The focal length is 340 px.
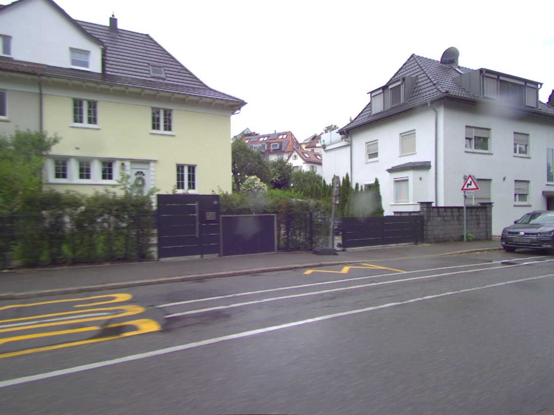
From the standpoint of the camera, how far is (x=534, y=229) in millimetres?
13261

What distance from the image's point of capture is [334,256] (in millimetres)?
10771

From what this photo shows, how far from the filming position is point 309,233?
12177 mm

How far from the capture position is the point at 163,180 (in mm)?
17765

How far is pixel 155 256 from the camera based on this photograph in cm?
938

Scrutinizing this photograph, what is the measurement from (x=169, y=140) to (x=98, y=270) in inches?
448

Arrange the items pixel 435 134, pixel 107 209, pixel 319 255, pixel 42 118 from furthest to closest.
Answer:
1. pixel 435 134
2. pixel 42 118
3. pixel 319 255
4. pixel 107 209

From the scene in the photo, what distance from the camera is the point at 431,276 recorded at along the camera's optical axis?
314 inches

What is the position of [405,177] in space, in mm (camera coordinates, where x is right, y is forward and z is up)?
(7598, 20721, 1705)

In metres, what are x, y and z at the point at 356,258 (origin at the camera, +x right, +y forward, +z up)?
(2.44, 10.73, -1.53)

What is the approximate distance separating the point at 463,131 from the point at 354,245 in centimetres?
1144

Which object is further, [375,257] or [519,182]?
[519,182]

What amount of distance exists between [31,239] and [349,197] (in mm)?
15714

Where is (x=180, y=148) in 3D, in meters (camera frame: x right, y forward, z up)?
(-5.26, 18.21, 3.06)

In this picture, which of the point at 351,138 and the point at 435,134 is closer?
the point at 435,134

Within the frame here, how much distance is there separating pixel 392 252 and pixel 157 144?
1258cm

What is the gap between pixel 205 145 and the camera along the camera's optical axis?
1892cm

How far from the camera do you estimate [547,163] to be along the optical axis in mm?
24343

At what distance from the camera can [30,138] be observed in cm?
1299

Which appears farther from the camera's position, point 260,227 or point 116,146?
point 116,146

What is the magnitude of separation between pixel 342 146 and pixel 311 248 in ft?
53.6

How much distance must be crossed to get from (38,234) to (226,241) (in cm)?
494

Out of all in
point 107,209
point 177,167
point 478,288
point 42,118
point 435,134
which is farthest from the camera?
point 435,134
